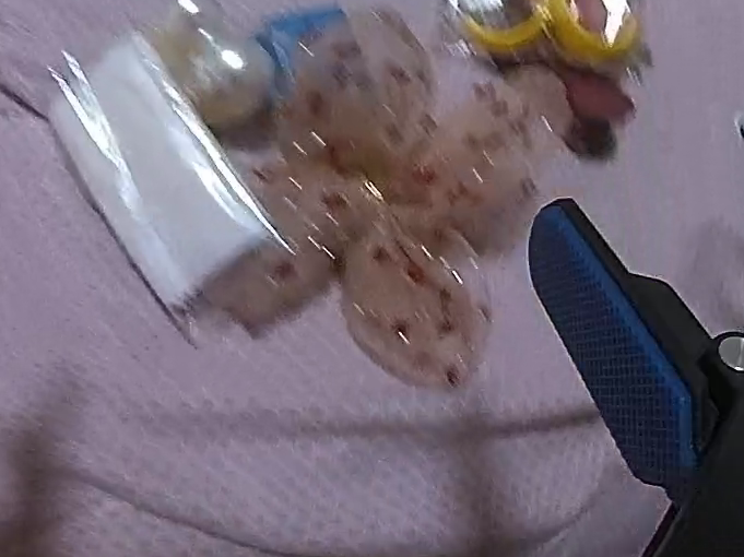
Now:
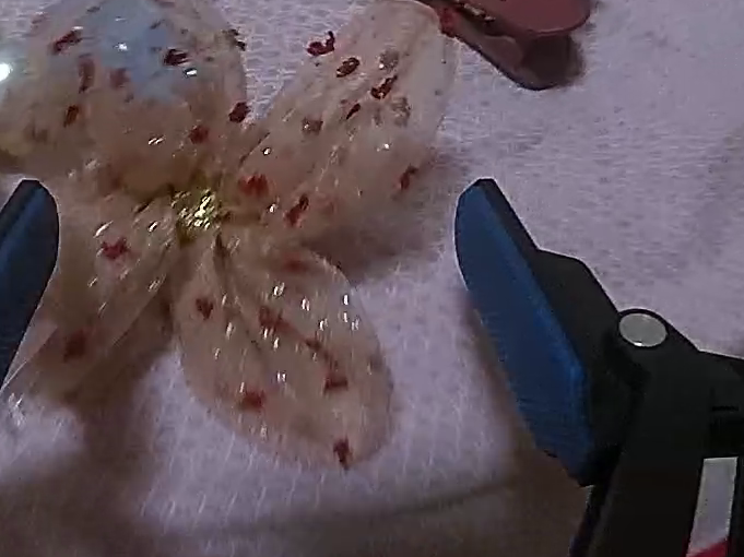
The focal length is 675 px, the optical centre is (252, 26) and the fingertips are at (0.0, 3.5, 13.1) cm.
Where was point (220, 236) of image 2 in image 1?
[386, 209]
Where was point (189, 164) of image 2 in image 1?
[383, 153]
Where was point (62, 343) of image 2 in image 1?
[276, 263]
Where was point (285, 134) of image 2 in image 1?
[455, 145]
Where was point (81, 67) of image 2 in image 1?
[335, 69]
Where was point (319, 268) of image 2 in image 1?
[456, 240]
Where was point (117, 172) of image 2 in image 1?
[336, 149]
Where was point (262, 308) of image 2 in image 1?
[411, 263]
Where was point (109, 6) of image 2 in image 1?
[367, 34]
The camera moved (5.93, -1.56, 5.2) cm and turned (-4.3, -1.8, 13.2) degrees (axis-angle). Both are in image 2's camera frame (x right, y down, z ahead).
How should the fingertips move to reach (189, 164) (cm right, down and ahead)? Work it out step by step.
In image 1: (383, 153)
Lens distortion: small
With the camera's turn undone = (383, 153) rotated by (4.3, 1.8, -13.2) degrees = (423, 67)
Disparity in x = 423 − 189 = 234 px
Pixels from centre = 423 − 252 = 171 px
Depth = (focal length × move right − pixels from centre × move ahead) / disparity = (675 × 5.93 − 171 × 5.2) / 234 = (4002.75 − 889.2) / 234 = 3113.55 / 234 = 13.3 cm
Right of the camera = (x − centre x) × depth / focal length = (189 − 252) × 13.3 / 675 = -1.2 cm
Down from the camera = (y − centre y) × depth / focal length = (164 − 26) × 13.3 / 675 = 2.7 cm
Offset = (right, down, depth) − fingertips = (-1.2, 2.7, 13.3) − (0.0, 3.5, 13.1) = (-1.2, -0.8, 0.2) cm
Between the fingers? yes
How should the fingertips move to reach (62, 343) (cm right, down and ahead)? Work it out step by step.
In image 1: (276, 263)
Lens distortion: too large to triangulate
Depth ≈ 11.3 cm
Right of the camera ≈ -3.6 cm
Down from the camera ≈ 6.0 cm
Offset = (right, down, depth) − fingertips = (-3.6, 6.0, 11.3) − (0.0, 3.5, 13.1) = (-3.6, 2.5, -1.8) cm
Between the fingers? no
